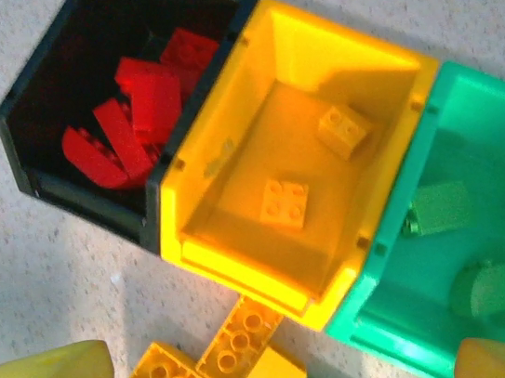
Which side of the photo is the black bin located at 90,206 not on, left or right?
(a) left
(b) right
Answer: b
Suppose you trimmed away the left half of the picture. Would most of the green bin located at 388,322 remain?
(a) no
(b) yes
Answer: b
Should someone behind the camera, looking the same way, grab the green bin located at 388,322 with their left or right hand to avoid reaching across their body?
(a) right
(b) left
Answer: a
